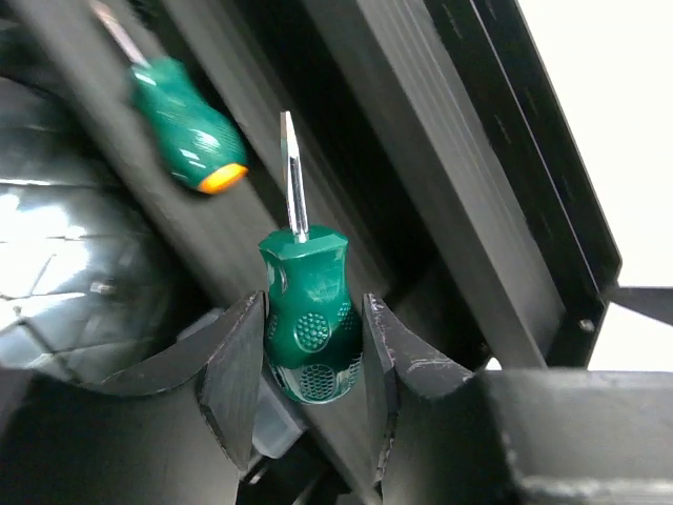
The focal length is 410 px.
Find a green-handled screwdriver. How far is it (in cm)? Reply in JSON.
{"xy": [313, 325], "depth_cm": 12.7}
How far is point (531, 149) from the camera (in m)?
0.255
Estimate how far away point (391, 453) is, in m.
0.067
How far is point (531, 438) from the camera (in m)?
0.031
